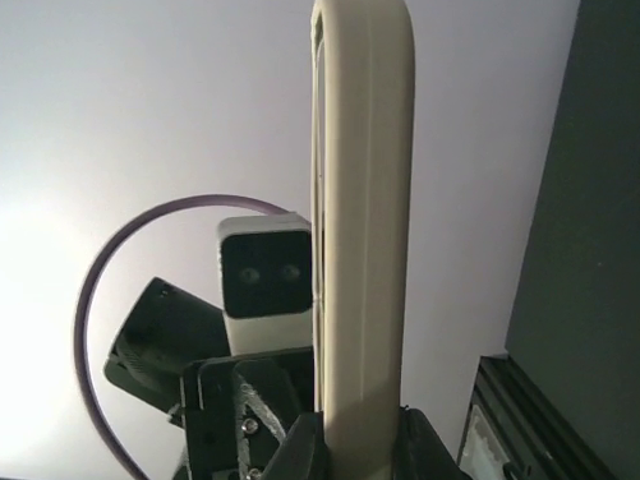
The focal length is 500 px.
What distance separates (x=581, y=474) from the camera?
1.308ft

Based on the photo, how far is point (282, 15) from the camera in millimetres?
613

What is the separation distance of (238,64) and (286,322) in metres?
0.469

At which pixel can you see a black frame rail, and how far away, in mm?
(555, 466), 430 mm

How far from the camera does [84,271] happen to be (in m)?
0.666

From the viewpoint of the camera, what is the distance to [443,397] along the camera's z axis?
709 millimetres

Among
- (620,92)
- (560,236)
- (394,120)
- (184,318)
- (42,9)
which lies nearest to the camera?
(394,120)

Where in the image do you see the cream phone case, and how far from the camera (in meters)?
[363,212], 0.067 meters

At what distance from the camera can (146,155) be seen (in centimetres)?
63.4

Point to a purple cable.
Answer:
(121, 235)

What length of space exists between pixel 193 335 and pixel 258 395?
11.3cm

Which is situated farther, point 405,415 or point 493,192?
point 493,192

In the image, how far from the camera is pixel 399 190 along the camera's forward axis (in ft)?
0.221

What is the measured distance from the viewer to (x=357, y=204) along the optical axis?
67mm

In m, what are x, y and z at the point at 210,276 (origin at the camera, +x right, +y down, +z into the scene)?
(-0.141, 0.048, 0.654)

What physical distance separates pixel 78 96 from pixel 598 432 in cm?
65.7

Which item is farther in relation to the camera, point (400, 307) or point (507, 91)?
point (507, 91)

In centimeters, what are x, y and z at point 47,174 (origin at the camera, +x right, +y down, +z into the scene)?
(-33.9, -8.1, 64.1)

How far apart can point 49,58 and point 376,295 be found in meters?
0.674

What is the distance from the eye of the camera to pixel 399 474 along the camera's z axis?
2.80 inches
